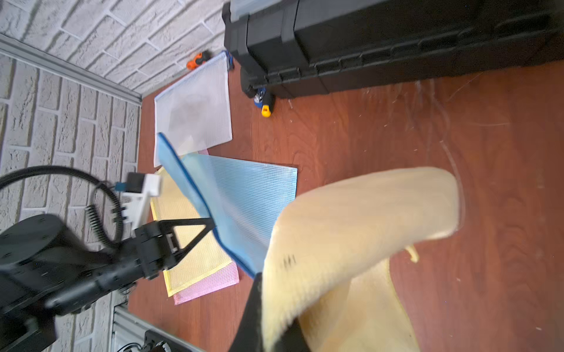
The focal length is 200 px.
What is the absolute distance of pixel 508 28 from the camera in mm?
196

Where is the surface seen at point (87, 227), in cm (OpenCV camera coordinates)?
(-60.8, 16.6, 64.3)

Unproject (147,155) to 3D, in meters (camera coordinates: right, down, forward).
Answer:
(-0.435, -0.058, 0.679)

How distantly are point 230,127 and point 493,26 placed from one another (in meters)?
0.439

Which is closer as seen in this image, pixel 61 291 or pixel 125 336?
pixel 61 291

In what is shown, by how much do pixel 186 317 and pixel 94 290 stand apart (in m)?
0.324

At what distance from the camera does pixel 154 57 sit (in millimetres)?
605

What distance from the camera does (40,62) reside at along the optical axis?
0.574m

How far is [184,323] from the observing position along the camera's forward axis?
50.3 cm

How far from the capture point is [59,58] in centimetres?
60.6

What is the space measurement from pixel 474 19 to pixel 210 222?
16.20 inches

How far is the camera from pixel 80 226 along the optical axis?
24.85 inches

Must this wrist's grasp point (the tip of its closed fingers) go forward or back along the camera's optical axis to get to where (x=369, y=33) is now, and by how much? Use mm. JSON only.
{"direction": "forward", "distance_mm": 139}

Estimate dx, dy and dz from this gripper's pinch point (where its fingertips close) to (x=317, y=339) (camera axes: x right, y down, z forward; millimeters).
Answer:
(18, 31, 10)

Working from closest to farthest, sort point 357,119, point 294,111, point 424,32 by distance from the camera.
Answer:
point 424,32
point 357,119
point 294,111

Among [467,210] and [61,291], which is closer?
[61,291]

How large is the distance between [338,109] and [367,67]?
91mm

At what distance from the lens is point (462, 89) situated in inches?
10.83

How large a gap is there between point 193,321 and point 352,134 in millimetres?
544

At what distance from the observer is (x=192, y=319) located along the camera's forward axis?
0.489m

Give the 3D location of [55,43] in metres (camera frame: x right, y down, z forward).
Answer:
(-0.615, -0.342, 0.555)

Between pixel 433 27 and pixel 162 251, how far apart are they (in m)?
0.423

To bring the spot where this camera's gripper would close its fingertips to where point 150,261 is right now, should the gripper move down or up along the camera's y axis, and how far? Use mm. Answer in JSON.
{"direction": "down", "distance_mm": 63}

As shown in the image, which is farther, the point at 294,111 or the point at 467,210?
the point at 294,111

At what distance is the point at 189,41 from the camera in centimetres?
54.9

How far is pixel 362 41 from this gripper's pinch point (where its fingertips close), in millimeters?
276

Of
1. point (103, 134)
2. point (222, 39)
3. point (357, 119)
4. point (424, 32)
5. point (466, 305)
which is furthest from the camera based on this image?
point (103, 134)
